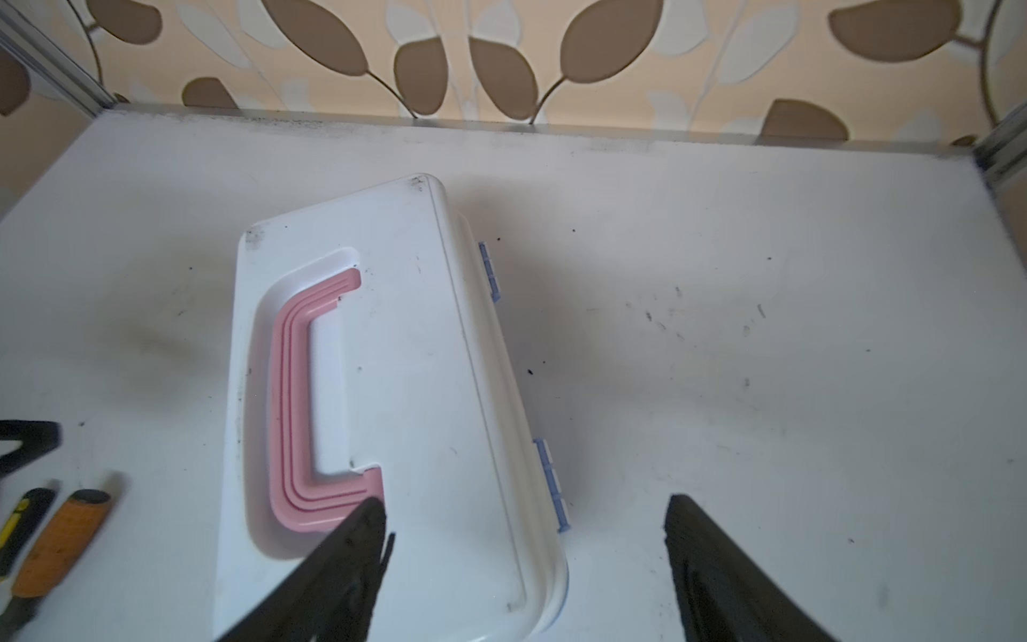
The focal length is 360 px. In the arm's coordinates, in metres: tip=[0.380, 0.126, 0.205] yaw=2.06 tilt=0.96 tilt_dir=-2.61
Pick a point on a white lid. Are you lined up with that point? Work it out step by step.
White lid: pixel (411, 361)
Where the gripper would land if lowered straight down: (532, 518)
Gap right in the picture ≈ -0.062 m
Gap up in the picture ≈ 0.068 m
Picture right, in the arm's axes = (cos(yaw), sin(yaw)) = (cos(2.06), sin(2.06)) = (-0.470, 0.883)
Picture up, in the arm's axes = (-sin(yaw), cos(yaw)) = (-0.883, -0.470)
Move = gap right · picture right + gap up · picture up = -0.062 · (-0.470, 0.883) + 0.068 · (-0.883, -0.470) = (-0.031, -0.087) m
New position = tip + move = (0.380, 0.126) + (-0.031, -0.087) = (0.349, 0.039) m
Distance to move = √((-0.031)² + (-0.087)²) = 0.092 m
Lined up (within 0.02 m)? 0.092 ≥ 0.02, so no
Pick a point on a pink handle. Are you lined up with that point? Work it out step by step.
Pink handle: pixel (294, 400)
Where the gripper would land if lowered straight down: (532, 518)
Gap right in the picture ≈ -0.126 m
Gap up in the picture ≈ 0.052 m
Picture right, in the arm's axes = (cos(yaw), sin(yaw)) = (cos(2.06), sin(2.06)) = (-0.470, 0.883)
Picture up, in the arm's axes = (-sin(yaw), cos(yaw)) = (-0.883, -0.470)
Move = gap right · picture right + gap up · picture up = -0.126 · (-0.470, 0.883) + 0.052 · (-0.883, -0.470) = (0.013, -0.136) m
New position = tip + move = (0.380, 0.126) + (0.013, -0.136) = (0.393, -0.010) m
Distance to move = √(0.013² + (-0.136)²) = 0.137 m
Lined up (within 0.02 m)? 0.137 ≥ 0.02, so no
